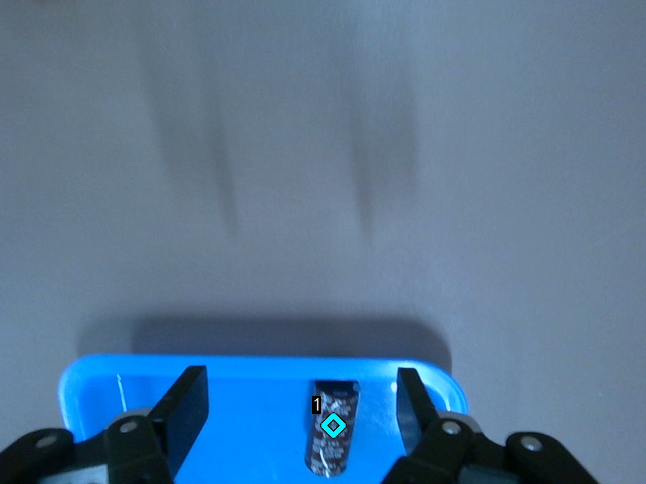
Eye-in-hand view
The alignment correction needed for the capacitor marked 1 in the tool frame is 0.01 m to the right and 0.06 m down.
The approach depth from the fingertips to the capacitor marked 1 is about 0.07 m.
